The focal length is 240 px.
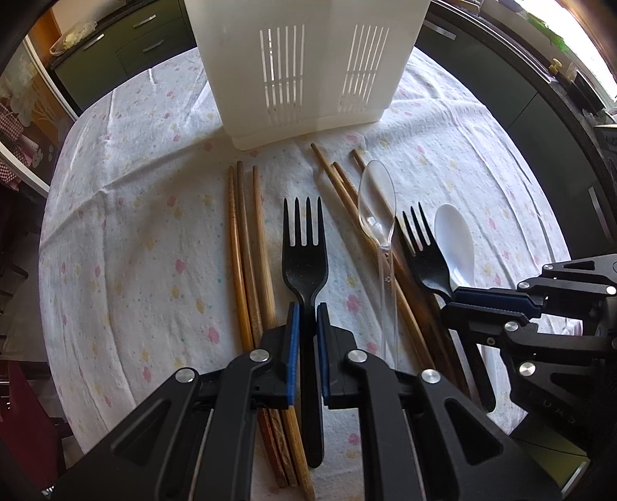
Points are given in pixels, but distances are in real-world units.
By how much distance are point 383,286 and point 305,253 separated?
5.2cm

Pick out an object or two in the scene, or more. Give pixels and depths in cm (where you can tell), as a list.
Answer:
- clear spoon (378, 200)
- white slotted holder (304, 69): 11.0 cm
- flowered tablecloth (127, 216): 14.9 cm

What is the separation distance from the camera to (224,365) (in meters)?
0.123

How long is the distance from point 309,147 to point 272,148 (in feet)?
0.090

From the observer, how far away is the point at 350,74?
12.1cm

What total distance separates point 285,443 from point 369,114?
0.246m

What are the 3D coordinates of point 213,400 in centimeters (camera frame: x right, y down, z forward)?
(-3.0, 4.8, 6.3)

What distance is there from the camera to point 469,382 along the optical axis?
0.394 feet

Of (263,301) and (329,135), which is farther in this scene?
(329,135)

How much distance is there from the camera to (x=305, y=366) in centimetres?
10.7

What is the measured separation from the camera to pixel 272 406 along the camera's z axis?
67mm

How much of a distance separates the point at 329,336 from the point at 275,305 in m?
0.050

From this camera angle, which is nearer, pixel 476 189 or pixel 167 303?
pixel 167 303

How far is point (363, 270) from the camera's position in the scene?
0.143 meters

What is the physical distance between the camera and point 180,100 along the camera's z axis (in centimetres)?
19.0

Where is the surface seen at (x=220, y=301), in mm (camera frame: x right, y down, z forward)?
(-52, 29, 134)

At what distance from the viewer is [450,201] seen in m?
0.161

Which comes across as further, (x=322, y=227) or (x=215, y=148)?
(x=215, y=148)
